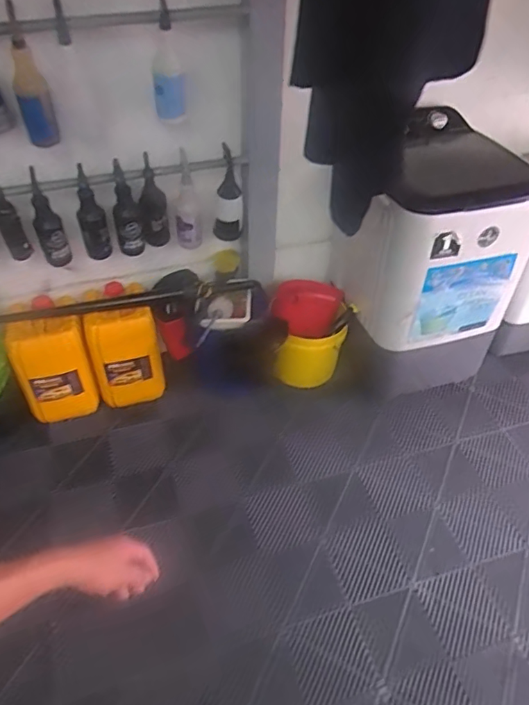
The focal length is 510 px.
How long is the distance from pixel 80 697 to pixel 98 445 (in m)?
0.747

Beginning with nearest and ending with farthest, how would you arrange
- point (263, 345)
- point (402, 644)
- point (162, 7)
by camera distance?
point (162, 7)
point (402, 644)
point (263, 345)

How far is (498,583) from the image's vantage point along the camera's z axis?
1529 mm

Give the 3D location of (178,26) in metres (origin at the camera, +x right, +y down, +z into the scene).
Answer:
(-0.226, -0.859, 1.326)

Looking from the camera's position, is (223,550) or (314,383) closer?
(223,550)

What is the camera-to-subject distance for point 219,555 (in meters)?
1.590

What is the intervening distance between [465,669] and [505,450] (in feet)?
2.459

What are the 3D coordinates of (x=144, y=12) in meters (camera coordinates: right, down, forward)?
(-0.306, -0.870, 1.284)

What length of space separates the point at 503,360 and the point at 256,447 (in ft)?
3.566

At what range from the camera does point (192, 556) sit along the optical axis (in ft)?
5.234

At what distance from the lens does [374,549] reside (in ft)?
5.243

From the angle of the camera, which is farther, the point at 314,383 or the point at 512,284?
the point at 314,383

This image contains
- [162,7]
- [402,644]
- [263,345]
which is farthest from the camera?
[263,345]

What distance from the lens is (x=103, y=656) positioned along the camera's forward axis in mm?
1399

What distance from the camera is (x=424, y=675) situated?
1.371 m

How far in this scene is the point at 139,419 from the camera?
1.877 metres

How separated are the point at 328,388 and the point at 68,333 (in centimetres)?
95.4

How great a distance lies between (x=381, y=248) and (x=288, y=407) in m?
0.660

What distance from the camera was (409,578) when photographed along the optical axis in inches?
60.33

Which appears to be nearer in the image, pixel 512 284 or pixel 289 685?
pixel 289 685

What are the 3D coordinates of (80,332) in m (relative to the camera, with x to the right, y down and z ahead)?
(-0.612, -0.068, 1.690)

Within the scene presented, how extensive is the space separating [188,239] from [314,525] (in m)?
1.014

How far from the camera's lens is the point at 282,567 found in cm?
154.6
